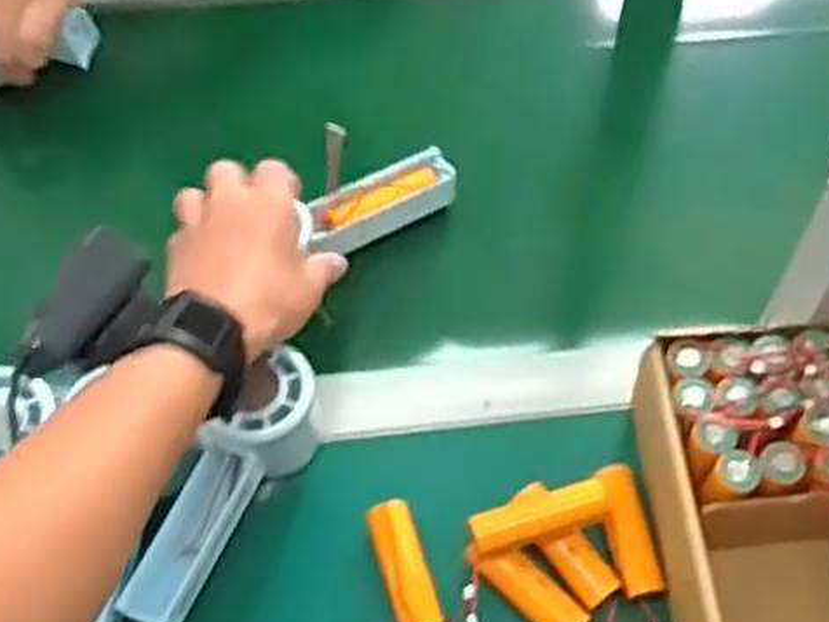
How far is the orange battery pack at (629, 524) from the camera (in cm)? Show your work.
Opposite edges: (609, 465), (646, 599)
Real size ~ 7.3 cm
Size in the image = sqrt((646 - 609)**2 + (599 - 465)**2) = 139 px
Focal length ~ 1020 px
Distance = focal length * real size / size in the image = 1020 * 7.3 / 139 = 53.6 cm
